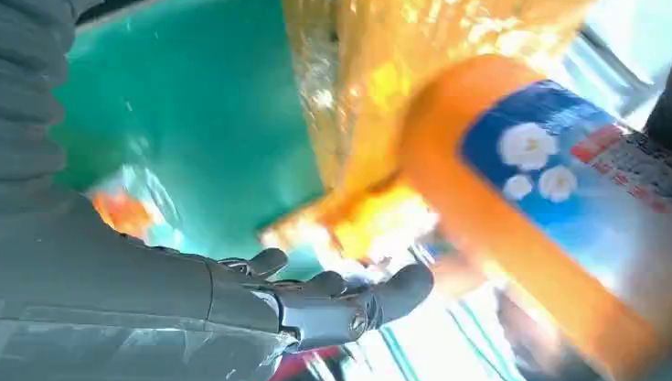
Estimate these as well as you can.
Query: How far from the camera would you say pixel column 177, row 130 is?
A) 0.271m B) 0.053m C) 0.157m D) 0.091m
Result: A) 0.271m
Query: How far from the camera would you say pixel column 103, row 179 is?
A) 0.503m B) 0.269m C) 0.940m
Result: B) 0.269m
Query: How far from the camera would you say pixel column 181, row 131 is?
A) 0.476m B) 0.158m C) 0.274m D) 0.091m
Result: C) 0.274m
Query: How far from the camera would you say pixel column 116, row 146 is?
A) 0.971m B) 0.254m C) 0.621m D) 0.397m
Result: B) 0.254m
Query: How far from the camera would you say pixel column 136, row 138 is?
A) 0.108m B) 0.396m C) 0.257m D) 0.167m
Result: C) 0.257m
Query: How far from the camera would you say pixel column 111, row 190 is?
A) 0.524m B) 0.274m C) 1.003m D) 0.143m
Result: B) 0.274m
